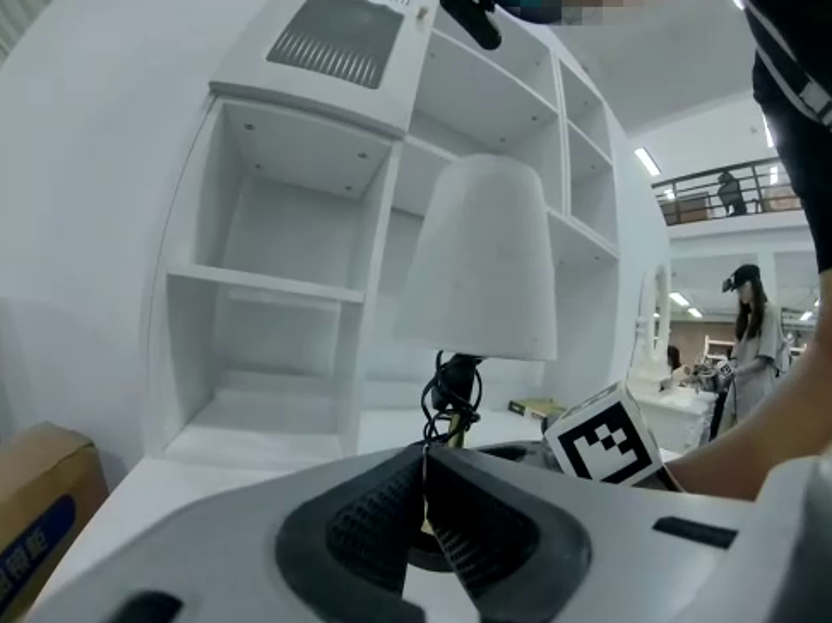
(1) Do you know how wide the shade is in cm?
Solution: 11.1
